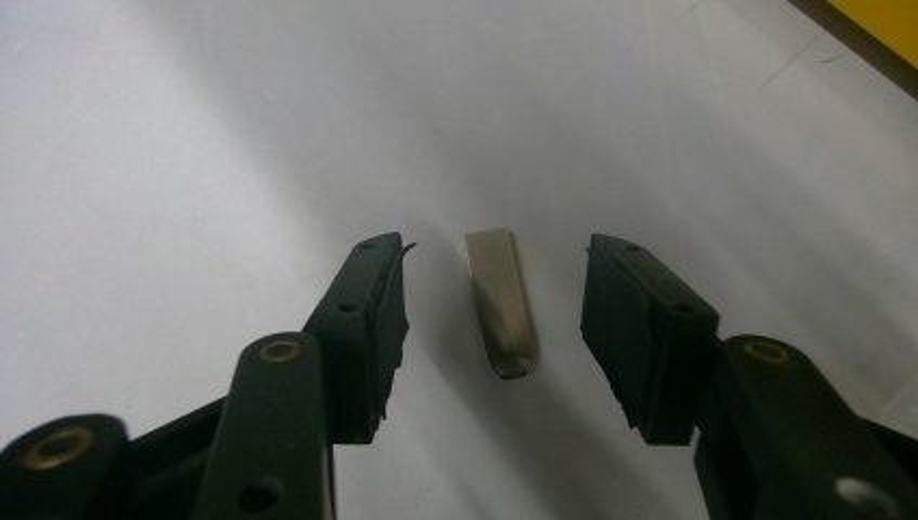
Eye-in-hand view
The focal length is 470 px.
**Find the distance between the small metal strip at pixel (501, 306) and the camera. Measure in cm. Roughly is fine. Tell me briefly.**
Along the camera's viewing axis, the small metal strip at pixel (501, 306) is 12 cm out.

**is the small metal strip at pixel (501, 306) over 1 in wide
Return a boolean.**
False

